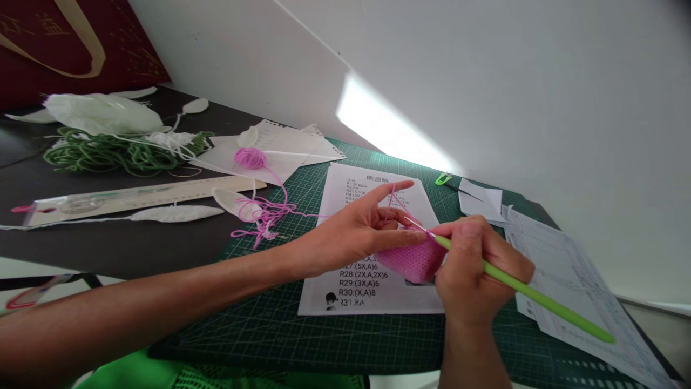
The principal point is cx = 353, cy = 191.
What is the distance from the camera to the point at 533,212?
1.413 feet

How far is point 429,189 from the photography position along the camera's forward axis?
374mm

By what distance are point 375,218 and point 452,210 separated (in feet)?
0.821

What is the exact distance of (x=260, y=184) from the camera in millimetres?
252

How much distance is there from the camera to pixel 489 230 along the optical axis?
0.129 m

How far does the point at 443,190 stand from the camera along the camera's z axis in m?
0.388

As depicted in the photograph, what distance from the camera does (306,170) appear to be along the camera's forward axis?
30.8 centimetres

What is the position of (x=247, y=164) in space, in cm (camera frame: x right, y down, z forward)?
(-15.7, -5.3, 25.3)

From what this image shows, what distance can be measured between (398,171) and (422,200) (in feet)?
0.353

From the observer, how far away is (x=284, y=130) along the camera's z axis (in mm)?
367

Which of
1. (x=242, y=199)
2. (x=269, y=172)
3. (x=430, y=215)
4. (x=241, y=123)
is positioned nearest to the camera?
(x=242, y=199)

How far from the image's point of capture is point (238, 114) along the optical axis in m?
0.370

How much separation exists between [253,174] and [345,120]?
0.866 ft

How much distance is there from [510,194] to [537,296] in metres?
0.483

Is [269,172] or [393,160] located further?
[393,160]

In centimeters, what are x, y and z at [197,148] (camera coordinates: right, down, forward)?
(-22.9, -8.3, 25.0)

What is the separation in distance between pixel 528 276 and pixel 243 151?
34.4cm

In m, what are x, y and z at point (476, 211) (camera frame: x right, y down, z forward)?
(0.247, 0.055, 0.345)

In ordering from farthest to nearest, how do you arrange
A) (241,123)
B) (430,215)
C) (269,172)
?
(241,123) > (430,215) > (269,172)

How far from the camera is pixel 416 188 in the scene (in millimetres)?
361

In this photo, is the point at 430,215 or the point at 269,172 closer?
the point at 269,172

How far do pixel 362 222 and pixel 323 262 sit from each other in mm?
47
